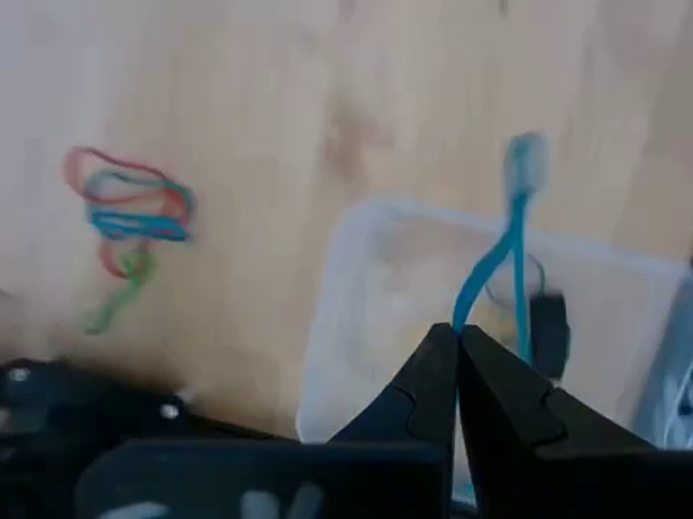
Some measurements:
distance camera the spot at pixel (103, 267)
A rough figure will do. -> About 334 mm.
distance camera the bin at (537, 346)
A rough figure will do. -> About 261 mm.
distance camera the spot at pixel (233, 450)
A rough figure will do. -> About 36 mm.
